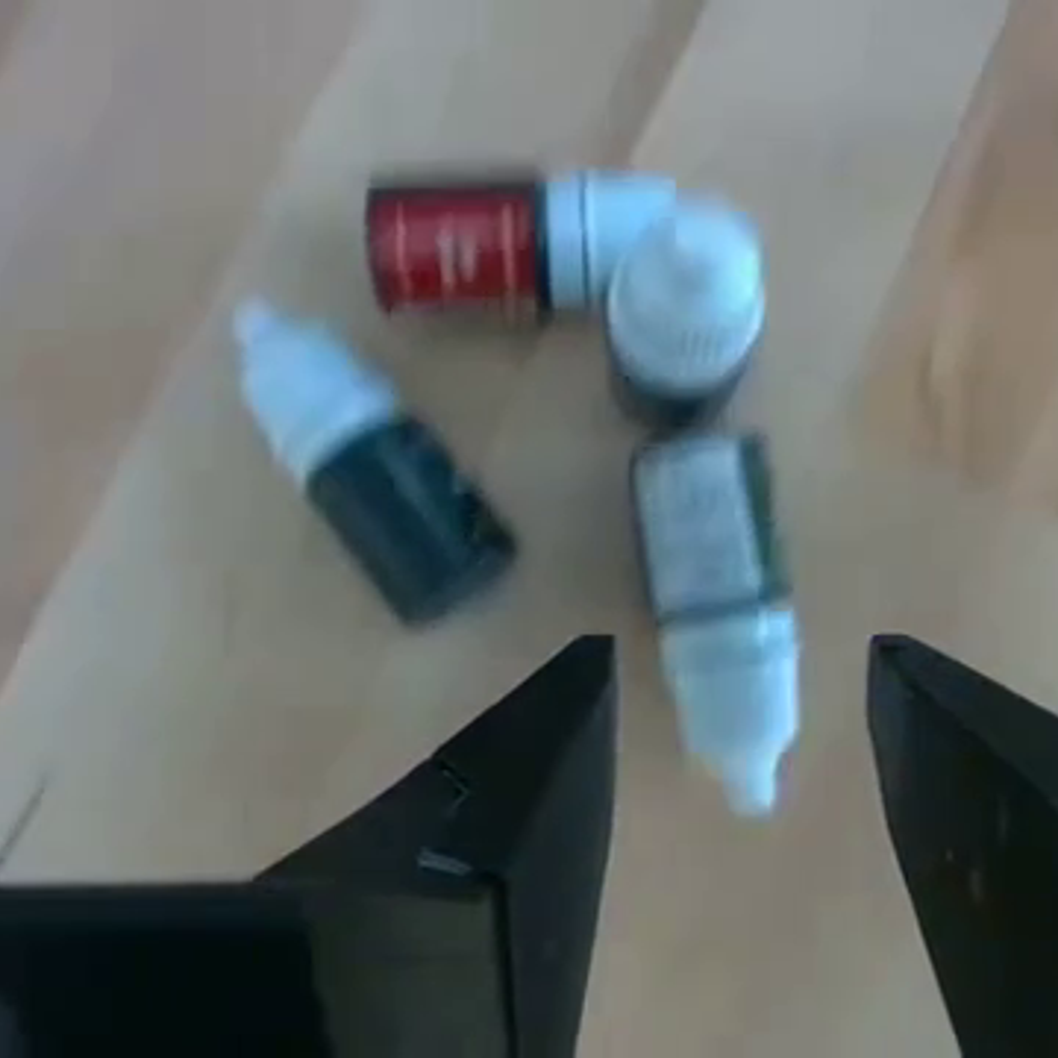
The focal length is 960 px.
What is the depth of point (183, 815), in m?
0.129
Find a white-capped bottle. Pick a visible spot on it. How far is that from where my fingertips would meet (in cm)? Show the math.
Where the fingertips would meet: at (762, 691), depth ≈ 10.9 cm
White-capped bottle: at (697, 474), depth ≈ 11.7 cm
Forward = object depth − fingertip depth = 11.7 − 10.9 = 0.8 cm
Right of the fingertips ≈ -0.7 cm
Down from the fingertips ≈ -2.5 cm
Straight-line distance = √(forward² + right² + down²) = √(0.8² + (-0.7)² + (-2.5)²) = 2.7 cm
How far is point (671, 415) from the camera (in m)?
0.127
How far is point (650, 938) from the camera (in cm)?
13.1
